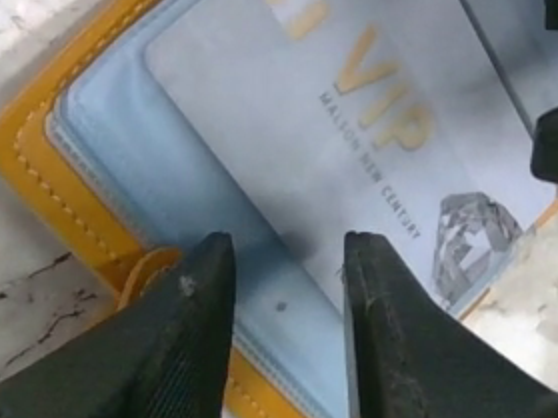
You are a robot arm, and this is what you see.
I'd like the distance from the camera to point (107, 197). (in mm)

Around 140 millimetres

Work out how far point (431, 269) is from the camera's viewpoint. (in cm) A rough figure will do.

Around 18 centimetres

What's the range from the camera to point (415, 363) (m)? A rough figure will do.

Around 0.09 metres

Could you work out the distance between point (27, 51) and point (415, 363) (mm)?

Around 82 millimetres

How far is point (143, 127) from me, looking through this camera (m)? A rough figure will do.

Around 0.14 metres

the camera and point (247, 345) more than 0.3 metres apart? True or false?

False

